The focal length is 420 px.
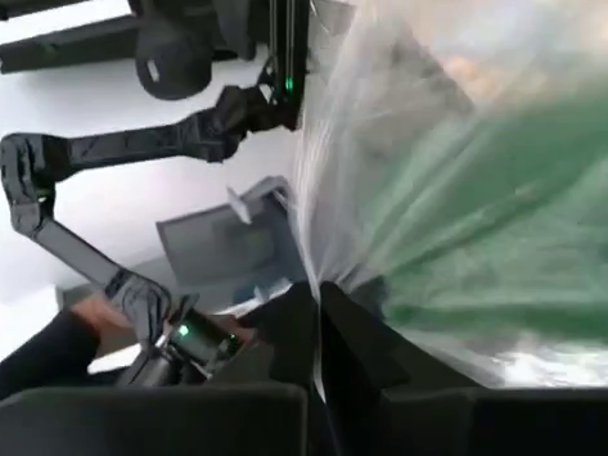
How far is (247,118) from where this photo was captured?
23.37 inches

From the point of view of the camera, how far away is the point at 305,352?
6.9 cm

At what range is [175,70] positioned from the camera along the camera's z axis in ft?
5.252

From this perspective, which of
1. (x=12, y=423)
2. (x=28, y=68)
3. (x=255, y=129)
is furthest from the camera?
(x=28, y=68)

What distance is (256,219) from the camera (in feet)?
7.291

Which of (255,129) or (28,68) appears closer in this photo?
(255,129)

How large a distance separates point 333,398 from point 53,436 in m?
0.060

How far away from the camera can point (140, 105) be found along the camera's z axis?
2751 millimetres

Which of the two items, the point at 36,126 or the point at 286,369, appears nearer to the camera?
the point at 286,369

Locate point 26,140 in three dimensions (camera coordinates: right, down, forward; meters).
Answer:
(-0.400, -0.126, 0.570)

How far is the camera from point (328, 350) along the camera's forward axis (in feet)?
0.284

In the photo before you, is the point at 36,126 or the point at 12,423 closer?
the point at 12,423

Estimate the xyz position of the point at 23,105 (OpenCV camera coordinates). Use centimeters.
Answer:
(-189.3, -82.6, 267.0)

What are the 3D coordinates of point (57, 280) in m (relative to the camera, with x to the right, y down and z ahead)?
(-1.983, 0.424, 3.197)

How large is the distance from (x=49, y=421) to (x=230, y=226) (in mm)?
2224

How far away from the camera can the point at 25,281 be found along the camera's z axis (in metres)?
3.074

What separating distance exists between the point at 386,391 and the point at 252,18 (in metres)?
1.551

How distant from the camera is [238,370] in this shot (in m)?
0.062

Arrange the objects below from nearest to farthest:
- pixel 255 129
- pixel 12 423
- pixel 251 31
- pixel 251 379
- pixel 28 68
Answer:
pixel 12 423
pixel 251 379
pixel 255 129
pixel 251 31
pixel 28 68

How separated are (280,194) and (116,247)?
1510 millimetres

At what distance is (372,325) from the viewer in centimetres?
8.1

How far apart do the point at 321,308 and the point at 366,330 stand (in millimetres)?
15

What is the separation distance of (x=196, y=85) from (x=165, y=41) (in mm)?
195
